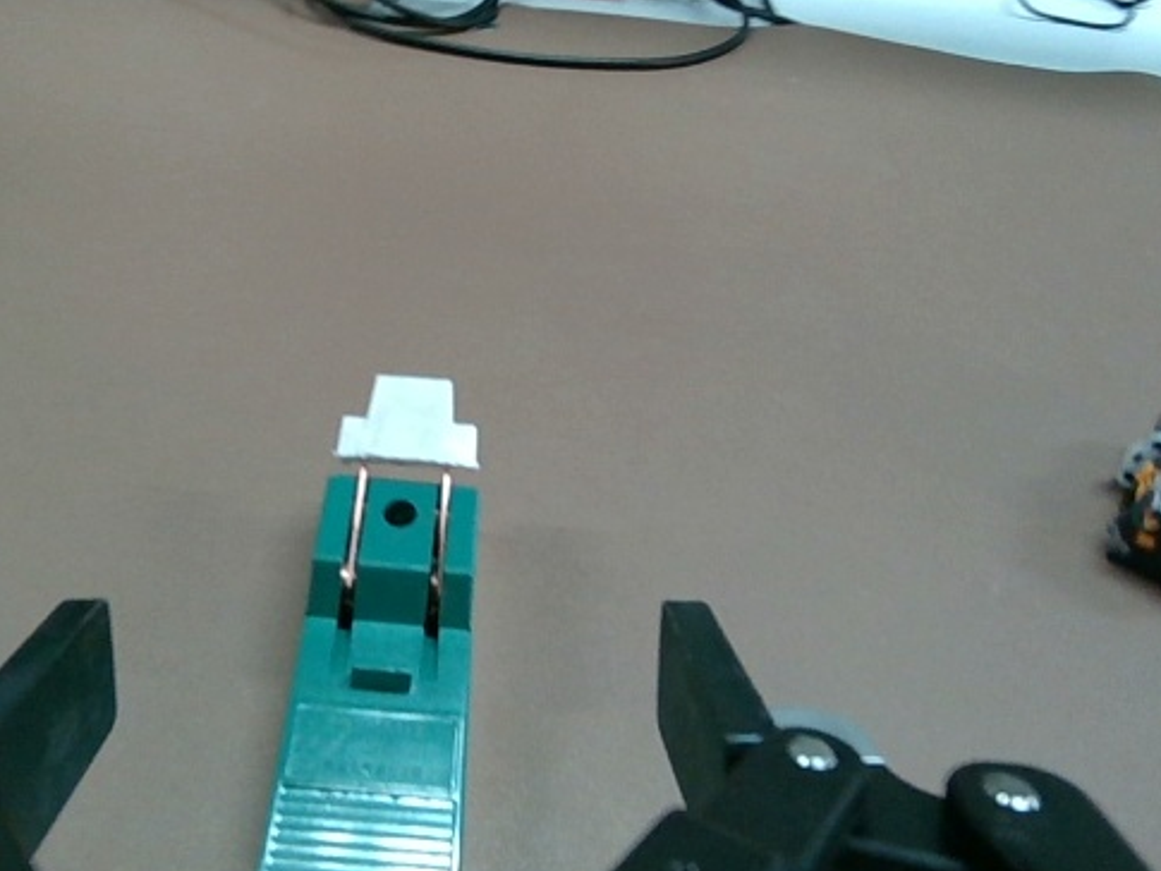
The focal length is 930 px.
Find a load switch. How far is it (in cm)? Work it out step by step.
Pixel: (393, 568)
Opposite edges: (305, 622), (471, 644)
Span in pixels = sqrt((471 - 305)**2 + (644 - 622)**2) = 167 px
Real span ~ 4.2 cm
Distance from the camera = focal length * real span / span in pixels = 930 * 4.2 / 167 = 23.4 cm
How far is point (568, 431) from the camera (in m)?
0.329
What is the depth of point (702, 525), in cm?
30.5
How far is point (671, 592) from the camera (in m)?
0.284
